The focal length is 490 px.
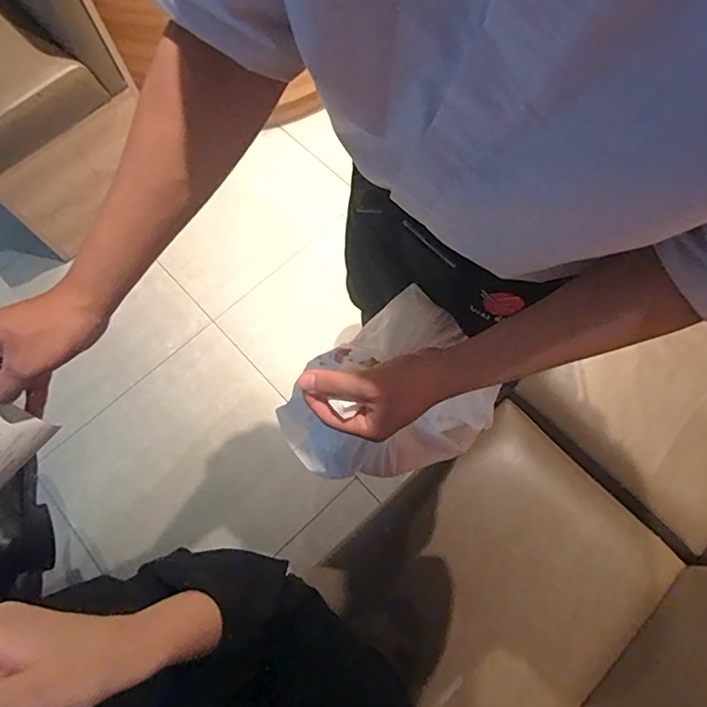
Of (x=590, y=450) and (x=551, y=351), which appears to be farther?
(x=590, y=450)

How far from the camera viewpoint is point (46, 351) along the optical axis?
38.3cm

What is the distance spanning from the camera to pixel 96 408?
4.422ft

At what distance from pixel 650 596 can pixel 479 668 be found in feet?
0.93

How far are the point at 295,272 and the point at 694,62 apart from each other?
1.33 metres

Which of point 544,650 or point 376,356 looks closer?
point 376,356

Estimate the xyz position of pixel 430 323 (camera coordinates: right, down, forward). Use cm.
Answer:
(8.3, -3.2, 53.3)

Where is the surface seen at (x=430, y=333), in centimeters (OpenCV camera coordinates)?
(8.3, -2.1, 53.2)

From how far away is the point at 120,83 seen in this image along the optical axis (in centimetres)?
126.2

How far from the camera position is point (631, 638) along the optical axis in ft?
2.35

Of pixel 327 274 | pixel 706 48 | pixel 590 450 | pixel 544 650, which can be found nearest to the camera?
pixel 706 48

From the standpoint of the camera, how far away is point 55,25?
3.575 ft

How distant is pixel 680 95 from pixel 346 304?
4.072 ft

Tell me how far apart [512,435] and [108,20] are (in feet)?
4.56

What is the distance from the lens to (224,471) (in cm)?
128.0

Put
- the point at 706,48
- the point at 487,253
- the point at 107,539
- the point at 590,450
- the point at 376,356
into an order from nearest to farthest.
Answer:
the point at 706,48, the point at 487,253, the point at 376,356, the point at 590,450, the point at 107,539

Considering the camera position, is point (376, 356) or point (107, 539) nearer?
point (376, 356)

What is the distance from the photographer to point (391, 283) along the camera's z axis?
2.538 ft

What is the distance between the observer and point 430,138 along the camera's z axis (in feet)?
1.05

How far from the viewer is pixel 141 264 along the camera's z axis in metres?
0.41

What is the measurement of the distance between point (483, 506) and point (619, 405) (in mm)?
283

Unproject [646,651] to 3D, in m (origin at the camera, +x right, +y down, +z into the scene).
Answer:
(0.398, 0.405, 0.671)

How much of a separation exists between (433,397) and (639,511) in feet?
1.85
